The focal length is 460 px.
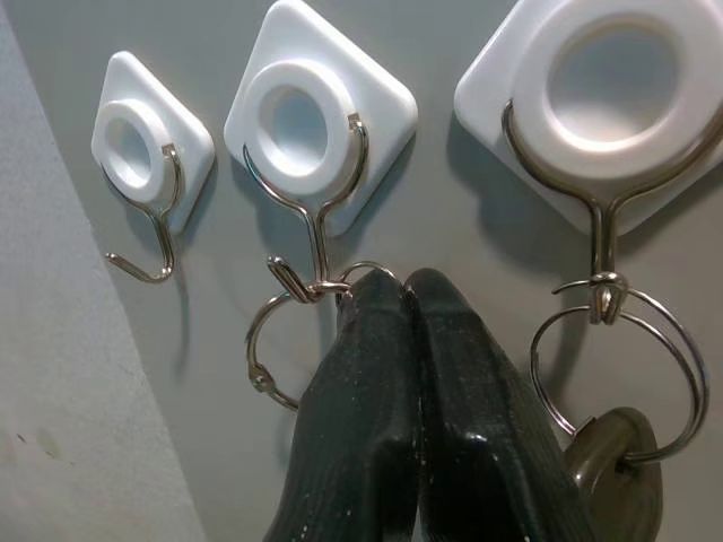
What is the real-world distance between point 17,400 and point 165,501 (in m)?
0.12

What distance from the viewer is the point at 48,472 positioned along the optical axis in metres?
0.30

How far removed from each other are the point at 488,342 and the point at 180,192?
9.9 centimetres

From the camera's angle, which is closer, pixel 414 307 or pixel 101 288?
pixel 414 307

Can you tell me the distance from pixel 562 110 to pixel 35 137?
17.0cm

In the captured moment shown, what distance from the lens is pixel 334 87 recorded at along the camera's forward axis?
95 millimetres

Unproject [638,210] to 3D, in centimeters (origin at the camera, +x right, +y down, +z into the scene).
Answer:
(4.8, -0.9, 7.9)

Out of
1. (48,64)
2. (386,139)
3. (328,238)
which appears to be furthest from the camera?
(48,64)

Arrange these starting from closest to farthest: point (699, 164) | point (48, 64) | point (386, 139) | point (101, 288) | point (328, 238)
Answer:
point (699, 164) → point (386, 139) → point (328, 238) → point (48, 64) → point (101, 288)

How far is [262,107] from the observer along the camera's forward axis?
0.345ft

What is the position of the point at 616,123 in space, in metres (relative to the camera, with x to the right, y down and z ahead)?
(0.042, -0.023, 0.074)

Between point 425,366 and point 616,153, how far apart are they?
0.154ft

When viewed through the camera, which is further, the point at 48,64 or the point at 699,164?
the point at 48,64

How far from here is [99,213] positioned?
15.6 centimetres

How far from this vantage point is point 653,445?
8.7 cm

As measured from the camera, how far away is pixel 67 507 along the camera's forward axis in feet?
1.00

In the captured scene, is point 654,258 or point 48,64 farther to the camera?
point 48,64

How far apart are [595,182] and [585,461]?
0.05m

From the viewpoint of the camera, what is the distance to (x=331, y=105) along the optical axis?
0.10m

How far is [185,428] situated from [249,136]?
0.13 metres

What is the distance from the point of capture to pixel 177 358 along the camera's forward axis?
16.4 cm

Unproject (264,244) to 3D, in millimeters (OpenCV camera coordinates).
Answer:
(-26, -6, 124)

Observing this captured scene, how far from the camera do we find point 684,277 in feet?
0.27
